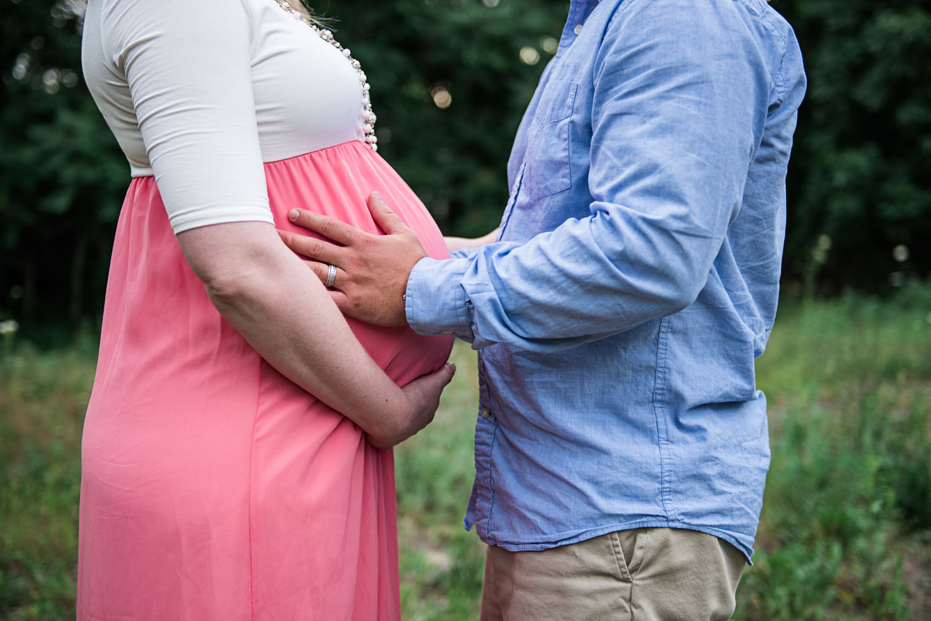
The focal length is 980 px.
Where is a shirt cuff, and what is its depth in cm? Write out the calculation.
Location: (439, 299)
Opposite edges: (428, 257), (445, 334)
Size in the image = sqrt((445 - 428)^2 + (334 - 257)^2) = 79 px
Real size: about 8.8 cm
Depth = focal length * real size / size in the image = 980 * 8.8 / 79 = 109.2 cm
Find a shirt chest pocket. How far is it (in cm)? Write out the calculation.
Location: (550, 141)
Opposite edges: (541, 197), (560, 81)
Size in the image = sqrt((560 - 541)^2 + (197 - 81)^2) = 118 px
Real size: about 13.8 cm
Depth = focal length * real size / size in the image = 980 * 13.8 / 118 = 114.6 cm
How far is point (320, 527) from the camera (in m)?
1.063
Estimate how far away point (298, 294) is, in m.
1.041
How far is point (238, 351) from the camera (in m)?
1.077
